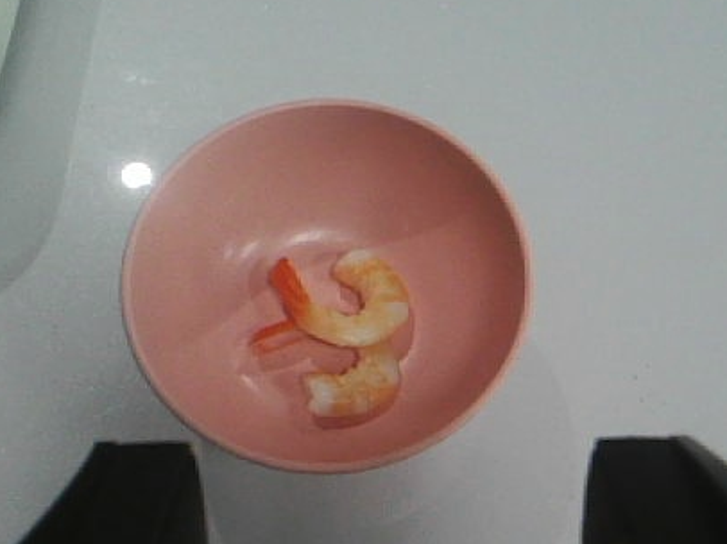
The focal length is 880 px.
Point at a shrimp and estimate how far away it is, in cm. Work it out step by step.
Pixel: (366, 387)
Edges: (311, 398), (397, 369)
Apparent size = sqrt((397 - 311)**2 + (398 - 369)**2) = 91 px
Physical size ~ 3.3 cm
Distance = focal length * physical size / apparent size = 880 * 3.3 / 91 = 31.9 cm
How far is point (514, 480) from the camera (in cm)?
32.1
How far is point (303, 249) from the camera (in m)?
0.345
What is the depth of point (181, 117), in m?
0.386
